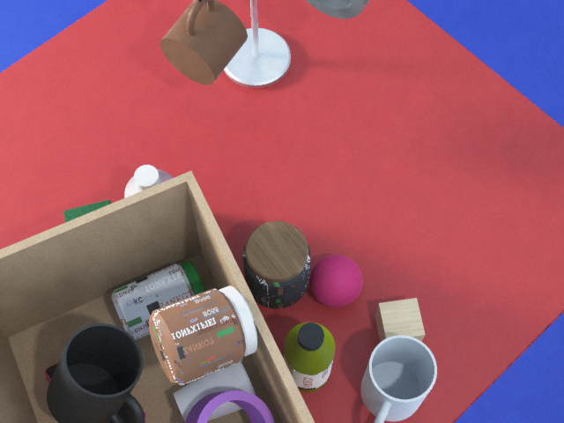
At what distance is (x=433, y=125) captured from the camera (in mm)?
1254

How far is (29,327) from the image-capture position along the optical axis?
111.5cm

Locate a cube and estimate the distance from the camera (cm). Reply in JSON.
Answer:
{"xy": [399, 319], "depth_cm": 107.4}

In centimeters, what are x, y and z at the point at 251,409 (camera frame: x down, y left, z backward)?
(23.4, 3.6, -99.6)

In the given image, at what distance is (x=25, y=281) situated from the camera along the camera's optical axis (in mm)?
998

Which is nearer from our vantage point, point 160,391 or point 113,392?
point 113,392

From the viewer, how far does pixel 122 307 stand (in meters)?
1.055

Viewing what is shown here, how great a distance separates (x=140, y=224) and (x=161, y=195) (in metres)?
0.060

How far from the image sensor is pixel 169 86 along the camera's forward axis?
4.205 feet

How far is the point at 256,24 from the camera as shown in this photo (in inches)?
47.90

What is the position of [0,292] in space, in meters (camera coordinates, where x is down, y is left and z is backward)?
(0.095, 0.332, -0.992)

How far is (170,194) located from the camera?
3.200 ft

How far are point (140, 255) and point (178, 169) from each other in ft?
0.612

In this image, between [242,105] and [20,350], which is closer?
[20,350]

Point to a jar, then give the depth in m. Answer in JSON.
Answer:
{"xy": [203, 334], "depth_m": 0.870}

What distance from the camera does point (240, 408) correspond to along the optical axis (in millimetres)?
1037

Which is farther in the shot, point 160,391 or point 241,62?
point 241,62

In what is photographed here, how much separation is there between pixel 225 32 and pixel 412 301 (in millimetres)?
419

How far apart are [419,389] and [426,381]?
0.053m
